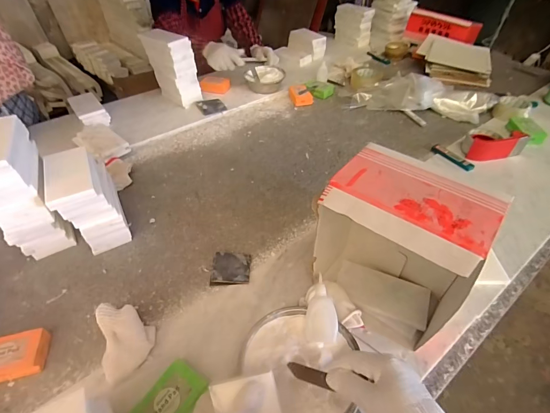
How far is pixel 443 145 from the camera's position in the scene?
34.81 inches

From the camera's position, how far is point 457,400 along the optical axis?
3.849 feet

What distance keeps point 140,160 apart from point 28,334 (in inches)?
19.56

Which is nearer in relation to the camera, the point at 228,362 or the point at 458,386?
the point at 228,362

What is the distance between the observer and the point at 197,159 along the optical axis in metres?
0.875

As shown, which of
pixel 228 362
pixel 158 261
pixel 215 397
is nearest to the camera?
pixel 215 397

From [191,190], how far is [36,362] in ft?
1.424

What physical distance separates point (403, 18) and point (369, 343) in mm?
1608

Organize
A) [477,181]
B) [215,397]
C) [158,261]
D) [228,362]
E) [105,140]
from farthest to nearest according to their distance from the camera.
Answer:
[105,140], [477,181], [158,261], [228,362], [215,397]

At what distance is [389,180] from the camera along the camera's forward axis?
1.290ft

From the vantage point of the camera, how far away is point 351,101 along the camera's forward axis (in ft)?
3.506

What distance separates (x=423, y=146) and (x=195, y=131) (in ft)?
2.213

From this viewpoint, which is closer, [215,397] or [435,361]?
[215,397]

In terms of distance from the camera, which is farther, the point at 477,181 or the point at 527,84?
the point at 527,84

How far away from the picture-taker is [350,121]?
0.994 metres

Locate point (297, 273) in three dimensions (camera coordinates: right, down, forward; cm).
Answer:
(4.1, 12.4, 58.4)

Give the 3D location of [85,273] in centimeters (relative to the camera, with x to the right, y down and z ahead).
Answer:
(-36.4, 12.8, 60.7)

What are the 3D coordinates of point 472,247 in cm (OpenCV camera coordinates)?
(19.6, 4.1, 31.4)

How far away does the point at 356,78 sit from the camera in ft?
3.903

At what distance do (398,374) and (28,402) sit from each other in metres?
0.510

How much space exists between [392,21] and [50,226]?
65.10 inches

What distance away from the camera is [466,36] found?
1367 mm

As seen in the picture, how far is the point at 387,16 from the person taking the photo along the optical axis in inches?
60.52
